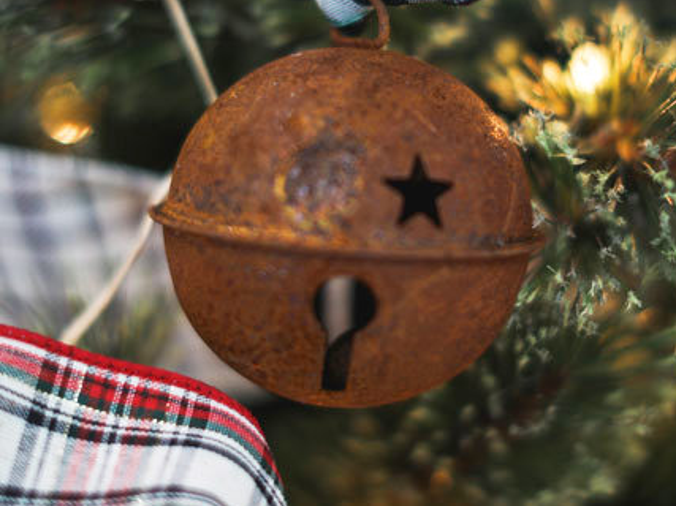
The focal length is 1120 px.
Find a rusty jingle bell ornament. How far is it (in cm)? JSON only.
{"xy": [347, 225], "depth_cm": 18.3}
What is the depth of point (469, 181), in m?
0.19
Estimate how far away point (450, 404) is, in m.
0.27
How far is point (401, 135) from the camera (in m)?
0.19
